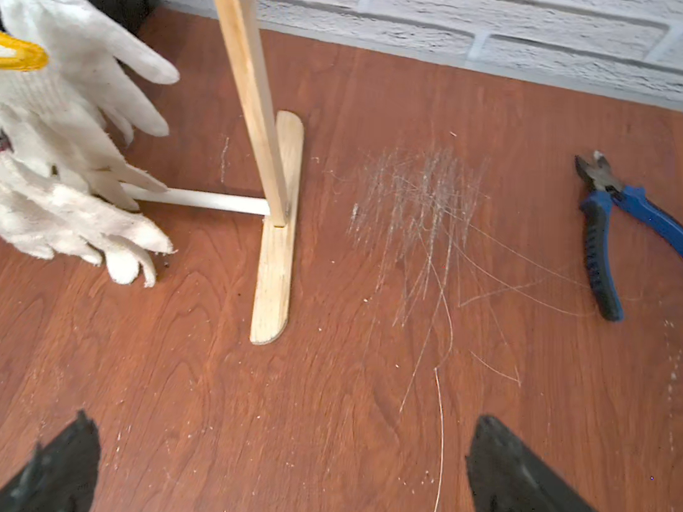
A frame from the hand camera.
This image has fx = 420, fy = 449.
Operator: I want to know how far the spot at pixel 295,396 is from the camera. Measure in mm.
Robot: 350
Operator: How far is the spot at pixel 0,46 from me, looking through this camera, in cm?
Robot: 18.3
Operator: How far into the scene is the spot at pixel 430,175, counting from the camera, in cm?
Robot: 43.2
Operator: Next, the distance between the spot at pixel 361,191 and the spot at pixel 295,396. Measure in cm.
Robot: 18.7
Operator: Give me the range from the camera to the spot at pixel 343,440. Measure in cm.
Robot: 34.6
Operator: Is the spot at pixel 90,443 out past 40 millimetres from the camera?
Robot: Yes
